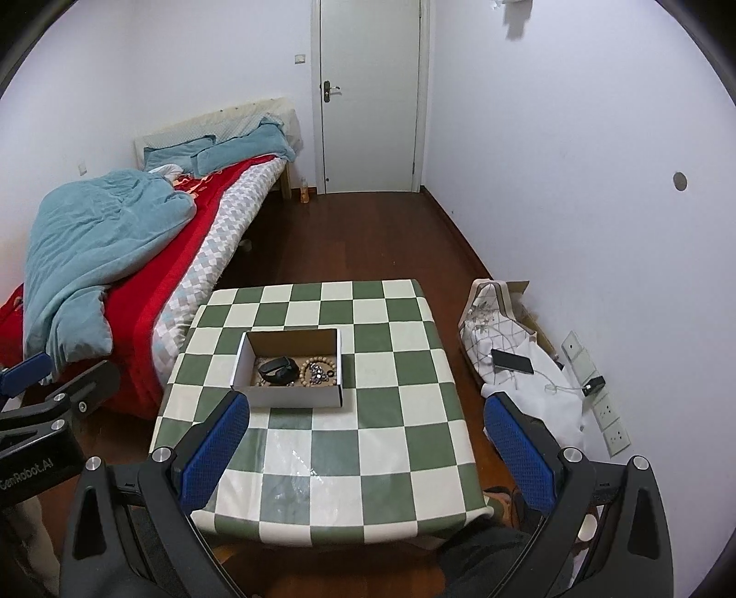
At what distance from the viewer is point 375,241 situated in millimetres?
1686

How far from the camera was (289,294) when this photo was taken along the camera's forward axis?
0.649 m

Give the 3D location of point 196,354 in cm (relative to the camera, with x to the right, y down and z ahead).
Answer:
(-35.1, 8.6, 50.8)

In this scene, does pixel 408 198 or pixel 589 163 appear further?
pixel 408 198

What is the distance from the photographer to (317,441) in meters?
0.398

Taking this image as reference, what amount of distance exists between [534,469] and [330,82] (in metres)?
2.375

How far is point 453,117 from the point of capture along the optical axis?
1.431m

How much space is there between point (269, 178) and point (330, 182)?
911mm

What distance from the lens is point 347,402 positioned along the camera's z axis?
0.449 m

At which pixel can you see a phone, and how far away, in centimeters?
(512, 361), 78.0 centimeters

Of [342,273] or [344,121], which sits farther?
[344,121]

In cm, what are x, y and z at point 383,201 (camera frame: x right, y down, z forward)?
(13.8, -89.0, 216.1)

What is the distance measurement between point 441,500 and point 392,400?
0.184 m

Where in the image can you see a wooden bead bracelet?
(314, 360)

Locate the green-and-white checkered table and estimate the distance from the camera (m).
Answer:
[391, 414], 0.434 m

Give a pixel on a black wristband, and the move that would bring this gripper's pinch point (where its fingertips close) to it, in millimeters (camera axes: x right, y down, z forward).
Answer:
(277, 369), offset (-155, 63, 342)

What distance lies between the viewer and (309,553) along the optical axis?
342 millimetres

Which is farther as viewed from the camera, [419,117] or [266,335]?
[419,117]

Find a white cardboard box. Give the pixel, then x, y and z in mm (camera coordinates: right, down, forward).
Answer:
(295, 397), at (-109, 130, 413)

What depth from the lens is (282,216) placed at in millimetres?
1967

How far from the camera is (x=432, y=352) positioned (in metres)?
0.529

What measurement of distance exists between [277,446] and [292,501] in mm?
92
